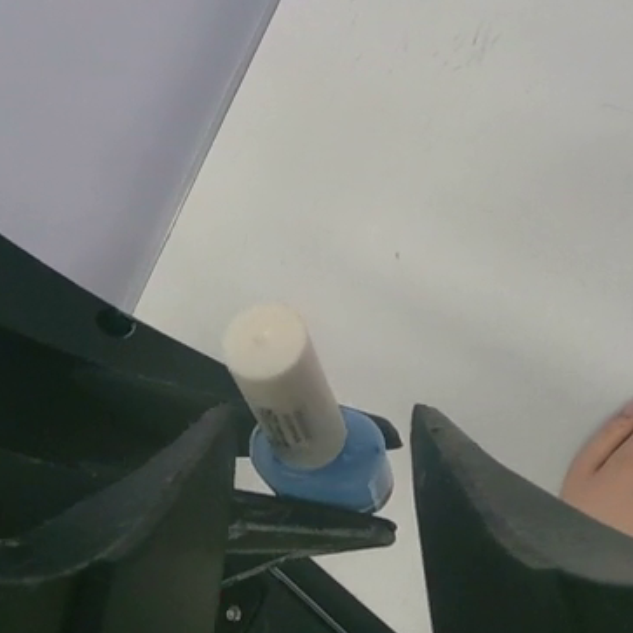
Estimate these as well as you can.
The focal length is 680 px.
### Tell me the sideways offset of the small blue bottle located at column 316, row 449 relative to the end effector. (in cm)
About 0.1 cm to the left.

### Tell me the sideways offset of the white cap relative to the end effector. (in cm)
About 0.8 cm to the left.

